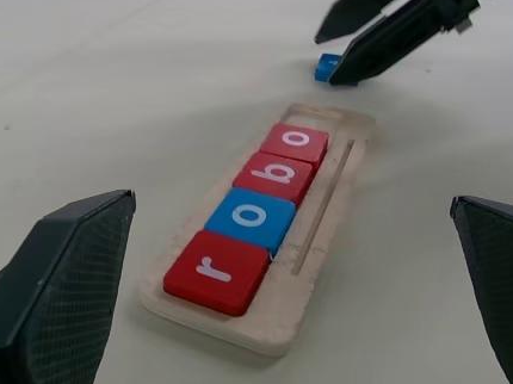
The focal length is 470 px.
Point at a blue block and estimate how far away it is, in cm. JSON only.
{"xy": [254, 218], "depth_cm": 19.7}
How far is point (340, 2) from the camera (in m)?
0.342
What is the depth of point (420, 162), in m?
0.266
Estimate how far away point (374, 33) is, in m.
0.298
